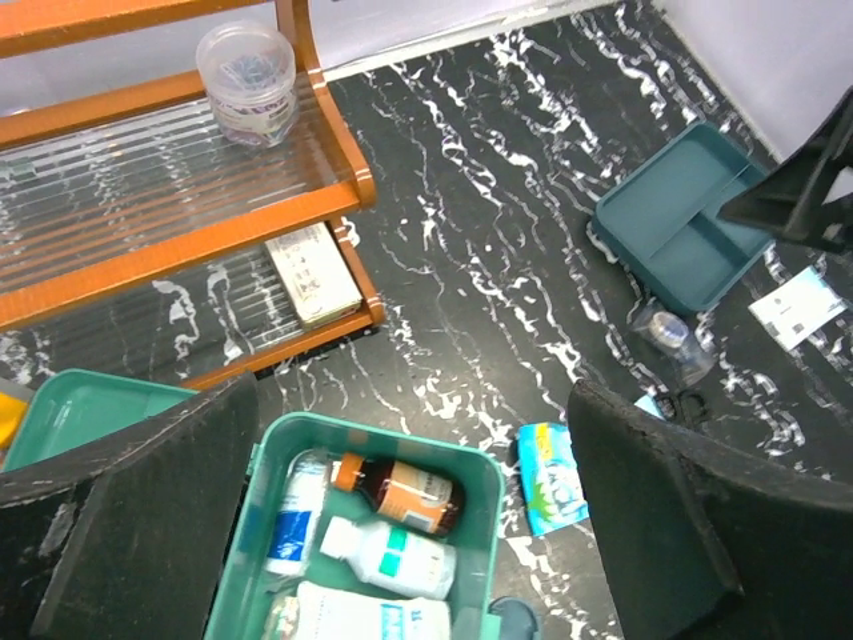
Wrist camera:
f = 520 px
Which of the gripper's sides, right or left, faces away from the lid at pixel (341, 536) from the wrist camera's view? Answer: Right.
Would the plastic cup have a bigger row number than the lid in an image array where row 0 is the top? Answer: No.
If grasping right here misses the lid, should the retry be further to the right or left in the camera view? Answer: Left.
